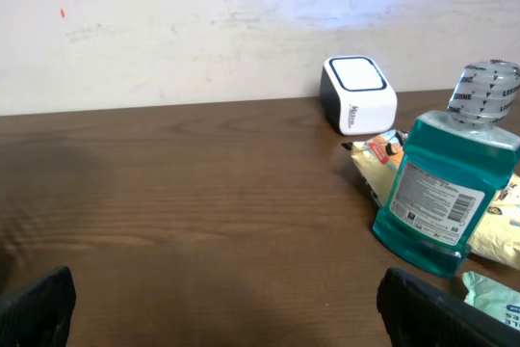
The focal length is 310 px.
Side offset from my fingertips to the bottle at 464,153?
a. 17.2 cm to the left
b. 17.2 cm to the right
b
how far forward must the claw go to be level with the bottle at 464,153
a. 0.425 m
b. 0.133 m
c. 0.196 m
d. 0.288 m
b
